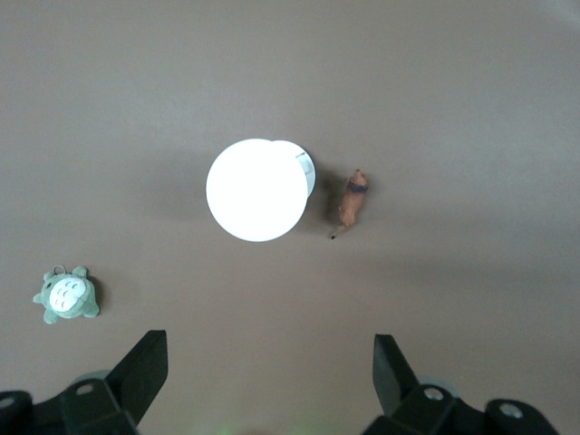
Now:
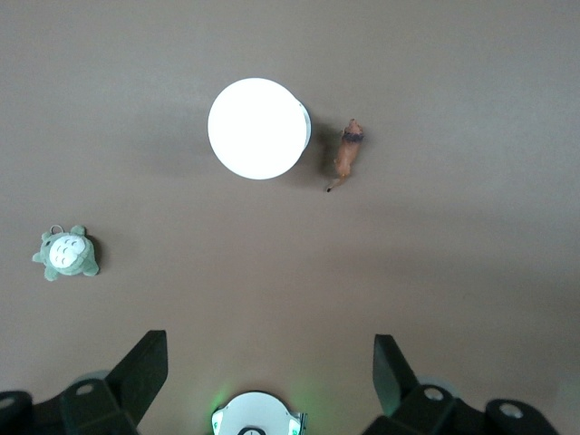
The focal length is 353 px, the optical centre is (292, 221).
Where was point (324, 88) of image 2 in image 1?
[330, 135]
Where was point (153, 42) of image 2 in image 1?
[159, 88]
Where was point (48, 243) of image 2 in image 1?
[49, 285]
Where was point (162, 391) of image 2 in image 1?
out of view
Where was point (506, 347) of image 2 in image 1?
hidden
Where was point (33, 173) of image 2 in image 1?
[37, 214]
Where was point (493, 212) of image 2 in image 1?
[504, 262]
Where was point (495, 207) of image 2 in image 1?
[506, 257]
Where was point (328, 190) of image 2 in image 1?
[332, 238]
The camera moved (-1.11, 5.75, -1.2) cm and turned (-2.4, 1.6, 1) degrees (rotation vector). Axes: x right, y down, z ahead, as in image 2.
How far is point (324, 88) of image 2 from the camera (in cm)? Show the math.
Same point in image 1: (330, 135)
Lens distortion: small
Without the rotation = (330, 135) rotated by (2.4, -1.6, -1) degrees = (319, 119)
Disparity in y = 119 - 88 = 31 px
Pixels from centre = 119 - 221 = -102 px
Depth = (focal length * move down - pixels from centre * move ahead) / disparity = (353 * 5.75 - (-102) * (-1.2)) / 31 = (2029.75 - 122.4) / 31 = 1907.35 / 31 = 61.5 cm
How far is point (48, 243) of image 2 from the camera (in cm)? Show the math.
Same point in image 1: (49, 285)
Lens distortion: small
Without the rotation = (49, 285) rotated by (2.4, -1.6, -1) degrees = (37, 275)
Disparity in y = 275 - 243 = 32 px
Pixels from centre = 275 - 221 = 54 px
Depth = (focal length * move down - pixels from centre * move ahead) / disparity = (353 * 5.75 - 54 * (-1.2)) / 32 = (2029.75 - (-64.8)) / 32 = 2094.55 / 32 = 65.5 cm
